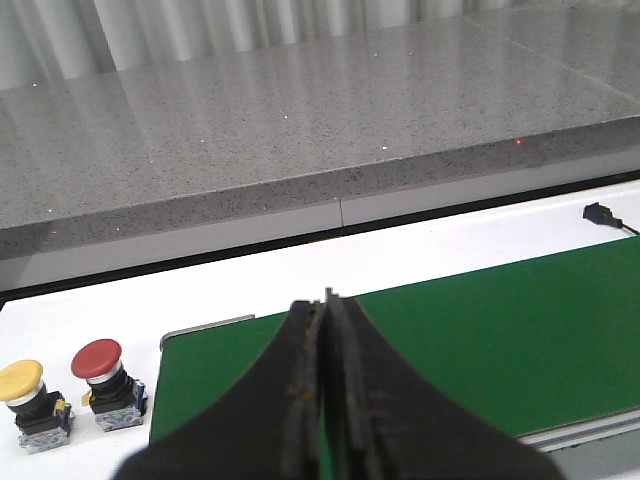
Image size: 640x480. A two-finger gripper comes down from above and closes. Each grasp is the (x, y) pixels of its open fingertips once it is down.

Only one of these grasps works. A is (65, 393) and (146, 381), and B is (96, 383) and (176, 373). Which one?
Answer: A

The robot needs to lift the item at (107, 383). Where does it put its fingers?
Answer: [[71, 402], [142, 359]]

